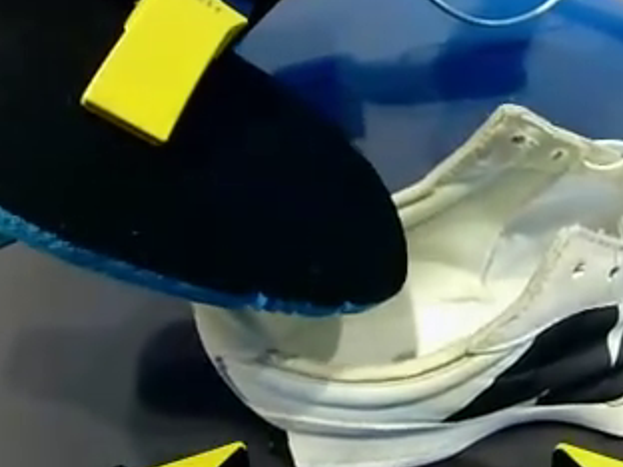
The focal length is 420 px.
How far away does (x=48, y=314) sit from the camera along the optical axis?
0.307m

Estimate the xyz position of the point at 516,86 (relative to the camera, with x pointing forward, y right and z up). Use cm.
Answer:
(35.3, 18.6, 14.7)

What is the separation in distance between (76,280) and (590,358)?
36.3 centimetres

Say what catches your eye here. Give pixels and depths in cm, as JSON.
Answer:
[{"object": "shoe", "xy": [570, 322], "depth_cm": 10.6}]

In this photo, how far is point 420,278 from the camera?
16.9 centimetres

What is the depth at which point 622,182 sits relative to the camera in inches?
4.92

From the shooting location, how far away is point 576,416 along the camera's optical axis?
0.140 m

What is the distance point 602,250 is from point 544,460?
0.114 metres

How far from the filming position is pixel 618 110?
30.1 cm

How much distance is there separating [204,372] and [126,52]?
19.2 cm

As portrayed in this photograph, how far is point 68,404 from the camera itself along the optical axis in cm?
24.0

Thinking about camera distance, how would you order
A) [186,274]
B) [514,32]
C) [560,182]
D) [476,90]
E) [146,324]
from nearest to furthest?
[186,274]
[560,182]
[146,324]
[476,90]
[514,32]

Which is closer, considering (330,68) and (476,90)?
(476,90)

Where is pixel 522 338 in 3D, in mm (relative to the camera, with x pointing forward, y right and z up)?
(106, 59, -29)

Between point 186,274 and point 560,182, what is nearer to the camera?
point 186,274

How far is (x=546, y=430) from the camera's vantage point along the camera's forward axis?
155 millimetres

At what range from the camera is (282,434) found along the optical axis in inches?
7.54

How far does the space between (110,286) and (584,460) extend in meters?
0.320
